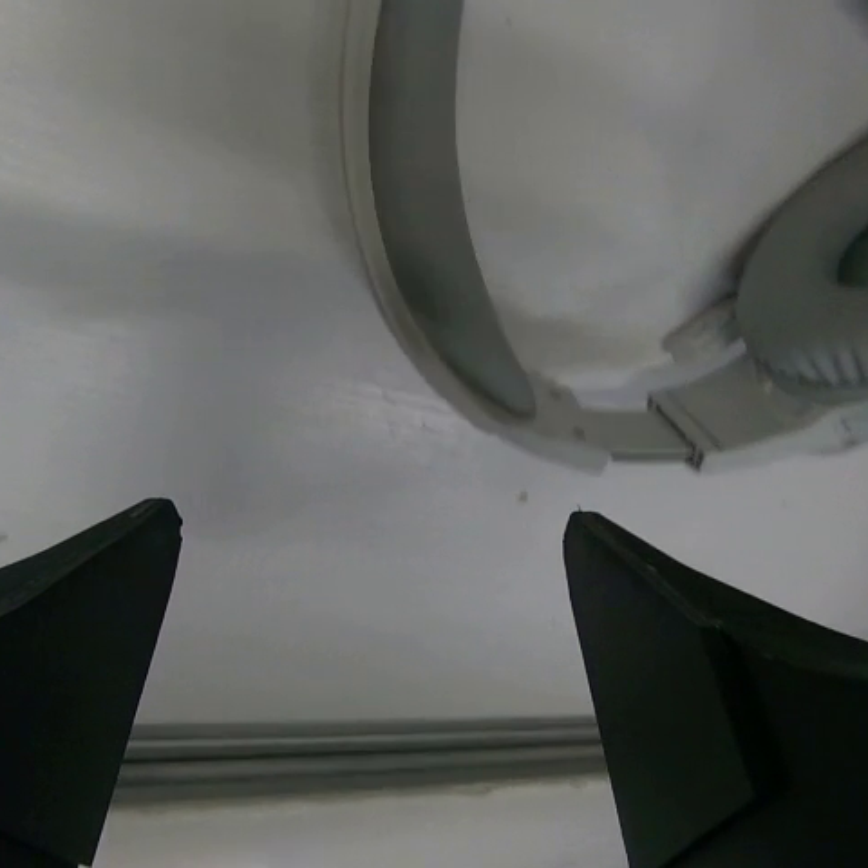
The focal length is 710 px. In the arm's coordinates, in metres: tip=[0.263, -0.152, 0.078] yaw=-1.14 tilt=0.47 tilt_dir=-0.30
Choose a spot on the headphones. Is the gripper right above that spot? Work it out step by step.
Headphones: pixel (852, 311)
Going straight down, the gripper lands at: (298, 376)
Error right in the image ~ 0.133 m
Error up in the image ~ 0.027 m
Image right, in the arm's axes = (cos(yaw), sin(yaw)) = (cos(-1.14), sin(-1.14)) = (0.418, -0.909)
Image up, in the arm's axes = (-sin(yaw), cos(yaw)) = (0.909, 0.418)
Move = error right * image right + error up * image up = 0.133 * (0.418, -0.909) + 0.027 * (0.909, 0.418) = (0.080, -0.110) m
Target = tip + move = (0.263, -0.152) + (0.080, -0.110) = (0.343, -0.262) m
Length of the move = sqrt(0.080**2 + (-0.110)**2) = 0.136 m
Lined up (within 0.02 m)? 0.136 >= 0.02, so no
